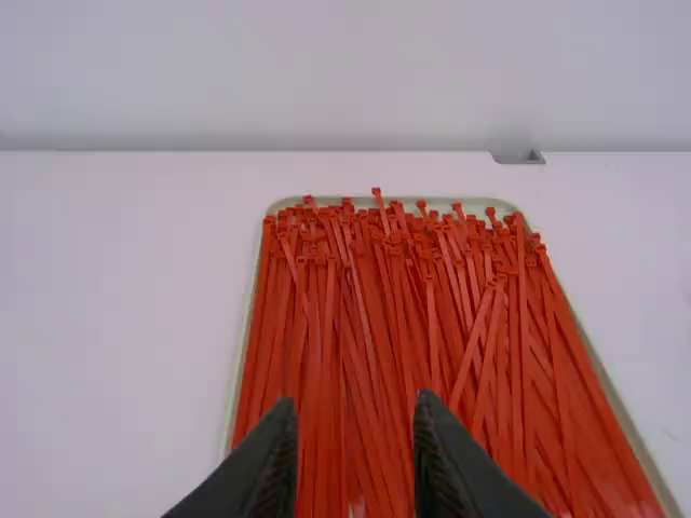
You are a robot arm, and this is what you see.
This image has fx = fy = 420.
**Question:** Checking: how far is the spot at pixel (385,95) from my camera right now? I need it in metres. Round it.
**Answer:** Estimated at 0.51 metres.

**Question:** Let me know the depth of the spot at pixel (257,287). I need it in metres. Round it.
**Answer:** Maybe 0.35 metres.

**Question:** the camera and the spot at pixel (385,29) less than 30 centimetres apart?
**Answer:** no

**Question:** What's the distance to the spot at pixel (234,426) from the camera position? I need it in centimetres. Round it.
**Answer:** 27 centimetres or so.

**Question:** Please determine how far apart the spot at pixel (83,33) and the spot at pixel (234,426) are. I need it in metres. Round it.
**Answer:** About 0.44 metres apart.

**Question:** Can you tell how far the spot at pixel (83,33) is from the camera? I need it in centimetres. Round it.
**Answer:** That's 44 centimetres.

